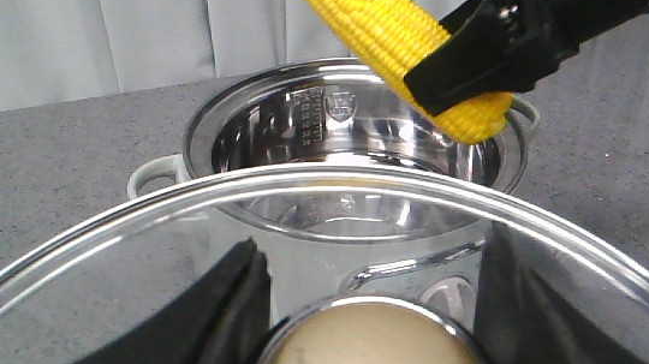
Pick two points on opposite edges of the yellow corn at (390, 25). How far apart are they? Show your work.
Physical size ~ 4.6 cm
Endpoints: (359, 59), (412, 2)
Size in the image = sqrt((412 - 359)**2 + (59 - 2)**2) = 78 px
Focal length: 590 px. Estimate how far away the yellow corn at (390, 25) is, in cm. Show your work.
Distance from the camera = focal length * physical size / size in the image = 590 * 4.6 / 78 = 34.8 cm
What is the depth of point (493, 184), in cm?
38.0
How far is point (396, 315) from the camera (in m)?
0.100
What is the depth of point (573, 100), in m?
0.761
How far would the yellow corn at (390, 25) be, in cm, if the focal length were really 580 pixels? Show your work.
Distance from the camera = focal length * physical size / size in the image = 580 * 4.6 / 78 = 34.2 cm
